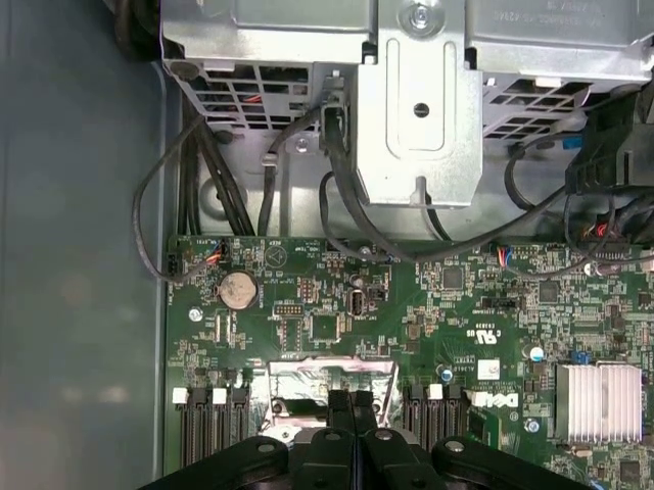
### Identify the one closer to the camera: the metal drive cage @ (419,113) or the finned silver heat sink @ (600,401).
That would be the metal drive cage.

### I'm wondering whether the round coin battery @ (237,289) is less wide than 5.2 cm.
yes

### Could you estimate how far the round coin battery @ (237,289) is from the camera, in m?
I'd estimate 0.222 m.

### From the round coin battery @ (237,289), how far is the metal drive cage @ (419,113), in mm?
Somewhere around 130 mm.

